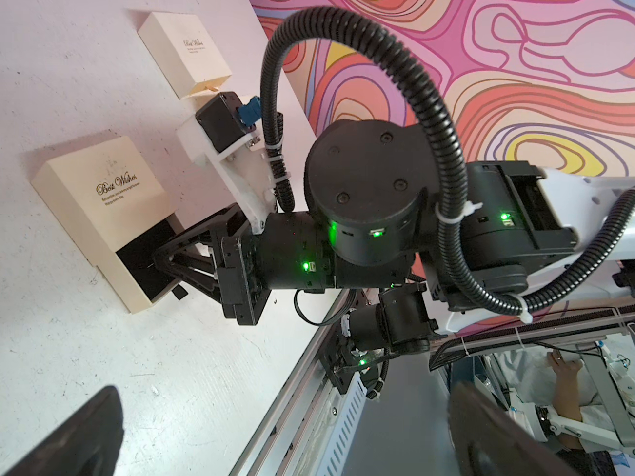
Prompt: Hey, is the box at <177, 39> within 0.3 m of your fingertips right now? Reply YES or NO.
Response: NO

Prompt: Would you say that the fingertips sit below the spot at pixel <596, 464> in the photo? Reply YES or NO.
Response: NO

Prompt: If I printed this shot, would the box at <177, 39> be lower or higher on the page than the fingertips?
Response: higher

